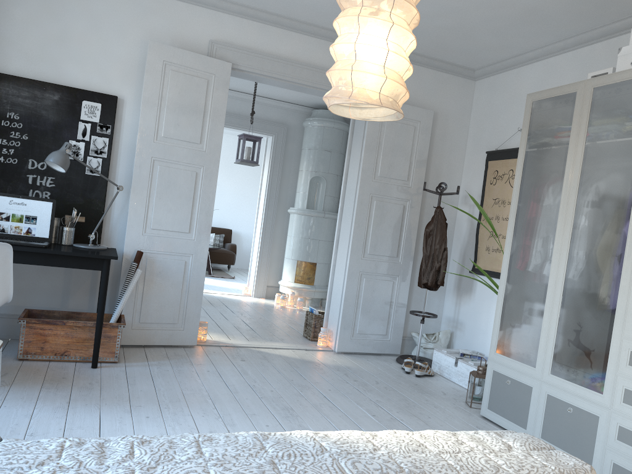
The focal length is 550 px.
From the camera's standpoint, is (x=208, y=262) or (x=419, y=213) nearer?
(x=419, y=213)

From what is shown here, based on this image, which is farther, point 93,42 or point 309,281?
point 309,281

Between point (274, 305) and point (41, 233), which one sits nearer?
point (41, 233)

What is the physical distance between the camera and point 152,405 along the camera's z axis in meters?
3.10

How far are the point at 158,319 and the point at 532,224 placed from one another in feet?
13.1

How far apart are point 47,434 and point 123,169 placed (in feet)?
7.52

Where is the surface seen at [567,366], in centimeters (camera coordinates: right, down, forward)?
(231, 110, 502)

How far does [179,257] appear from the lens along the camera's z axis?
439 centimetres

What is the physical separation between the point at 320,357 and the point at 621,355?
2550 millimetres

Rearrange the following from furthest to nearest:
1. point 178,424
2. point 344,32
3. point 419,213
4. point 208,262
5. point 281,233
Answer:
point 208,262, point 281,233, point 419,213, point 178,424, point 344,32

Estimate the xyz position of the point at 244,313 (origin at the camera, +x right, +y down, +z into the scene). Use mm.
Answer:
(-848, 780, 6453)

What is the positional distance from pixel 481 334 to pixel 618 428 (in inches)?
84.6

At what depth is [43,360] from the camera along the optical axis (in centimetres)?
364

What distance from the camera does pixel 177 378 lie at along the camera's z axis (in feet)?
12.0

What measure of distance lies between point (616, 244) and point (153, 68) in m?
4.14

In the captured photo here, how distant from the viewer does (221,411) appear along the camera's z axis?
10.3 feet

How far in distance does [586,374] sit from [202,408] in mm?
3407

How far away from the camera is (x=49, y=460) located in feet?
3.57

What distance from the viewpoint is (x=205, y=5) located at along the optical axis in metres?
4.37

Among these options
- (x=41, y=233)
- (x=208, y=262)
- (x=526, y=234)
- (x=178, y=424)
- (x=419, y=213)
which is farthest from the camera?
(x=208, y=262)

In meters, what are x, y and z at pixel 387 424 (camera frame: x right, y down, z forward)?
(0.43, 1.07, 3.29)

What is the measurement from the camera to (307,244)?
7.50m

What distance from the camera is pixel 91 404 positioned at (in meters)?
2.99
